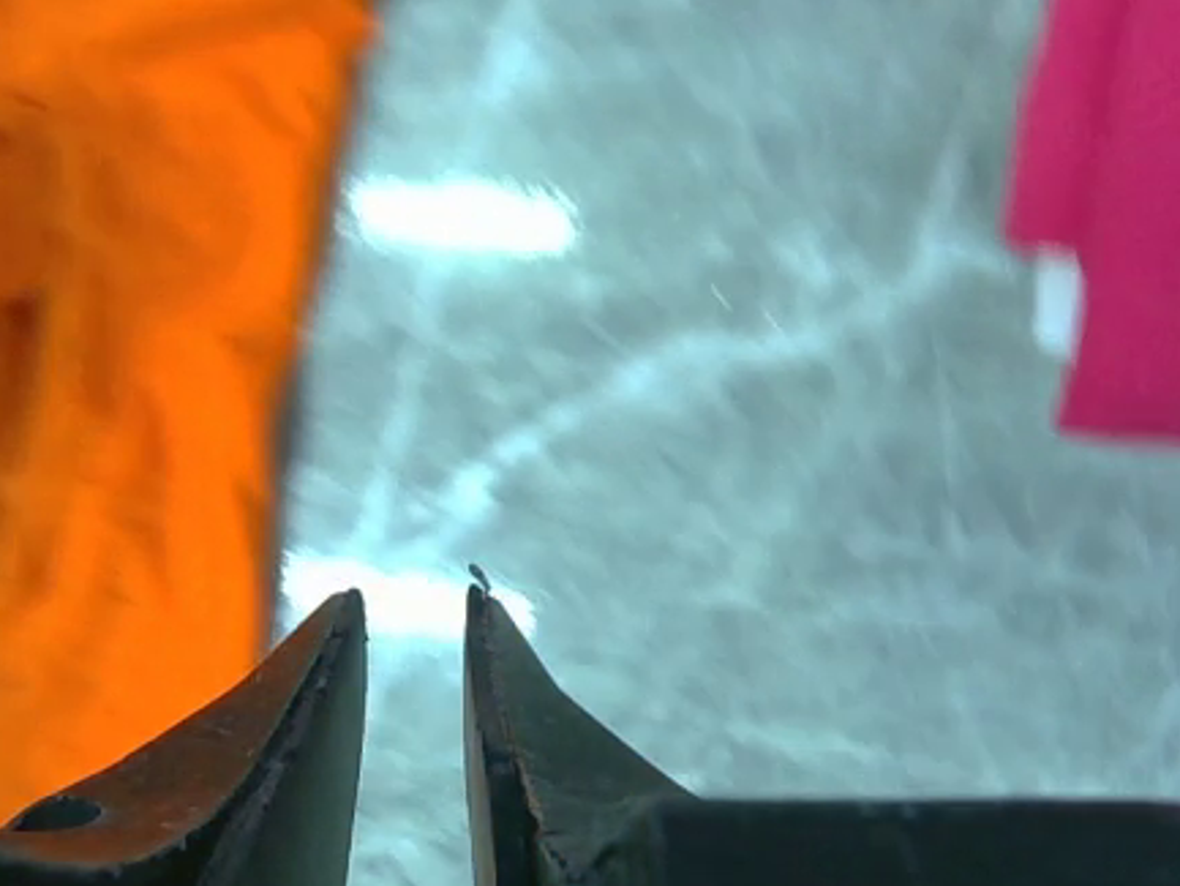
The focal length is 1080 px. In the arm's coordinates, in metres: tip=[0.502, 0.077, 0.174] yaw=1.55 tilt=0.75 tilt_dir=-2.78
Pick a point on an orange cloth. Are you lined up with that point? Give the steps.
Orange cloth: pixel (61, 66)
Where the gripper would land, going straight down: (627, 448)
Offset right in the image ~ -0.169 m
Offset up in the image ~ 0.109 m
Image right, in the arm's axes = (cos(yaw), sin(yaw)) = (cos(1.55), sin(1.55)) = (0.021, 1.000)
Image up, in the arm's axes = (-sin(yaw), cos(yaw)) = (-1.000, 0.021)
Move = offset right * image right + offset up * image up = -0.169 * (0.021, 1.000) + 0.109 * (-1.000, 0.021) = (-0.113, -0.167) m
New position = tip + move = (0.502, 0.077) + (-0.113, -0.167) = (0.389, -0.090) m
Length of the move = sqrt((-0.113)**2 + (-0.167)**2) = 0.202 m
Lined up (within 0.02 m)? 0.202 >= 0.02, so no
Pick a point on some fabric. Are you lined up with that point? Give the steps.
Fabric: pixel (1156, 143)
Where the gripper would land, going straight down: (627, 448)
Offset right in the image ~ 0.104 m
Offset up in the image ~ 0.069 m
Image right, in the arm's axes = (cos(yaw), sin(yaw)) = (cos(1.55), sin(1.55)) = (0.021, 1.000)
Image up, in the arm's axes = (-sin(yaw), cos(yaw)) = (-1.000, 0.021)
Move = offset right * image right + offset up * image up = 0.104 * (0.021, 1.000) + 0.069 * (-1.000, 0.021) = (-0.067, 0.105) m
New position = tip + move = (0.502, 0.077) + (-0.067, 0.105) = (0.435, 0.182) m
Length of the move = sqrt((-0.067)**2 + 0.105**2) = 0.125 m
Lined up (within 0.02 m)? 0.125 >= 0.02, so no
